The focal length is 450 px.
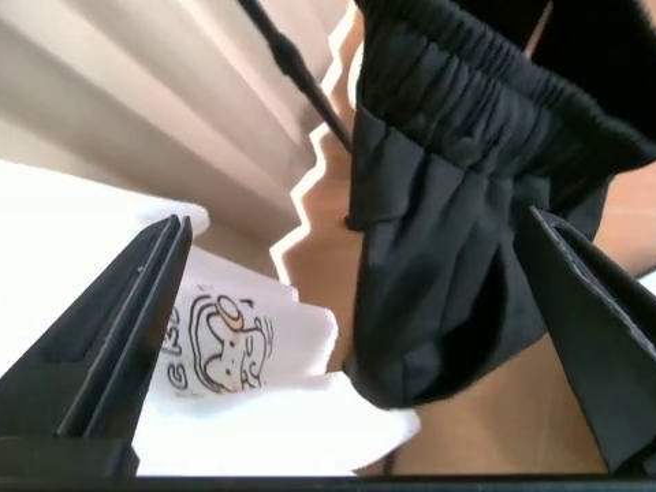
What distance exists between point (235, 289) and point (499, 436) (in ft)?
2.640

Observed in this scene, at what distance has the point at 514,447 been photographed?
3.443ft

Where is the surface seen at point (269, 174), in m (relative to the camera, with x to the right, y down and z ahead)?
(-0.144, -0.177, 1.100)

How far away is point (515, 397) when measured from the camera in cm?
108.0

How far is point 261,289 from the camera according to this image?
71.1 cm

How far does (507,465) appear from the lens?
1.041m

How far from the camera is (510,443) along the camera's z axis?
1.056 m

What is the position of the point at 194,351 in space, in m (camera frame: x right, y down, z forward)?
(-0.145, 0.115, 0.481)

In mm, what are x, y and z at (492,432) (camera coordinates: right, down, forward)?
(398, 452, 1079)

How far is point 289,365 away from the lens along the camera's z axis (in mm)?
692

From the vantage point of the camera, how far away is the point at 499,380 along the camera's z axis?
43.35 inches

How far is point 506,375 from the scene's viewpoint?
109.9 centimetres

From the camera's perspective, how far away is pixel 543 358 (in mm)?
1078
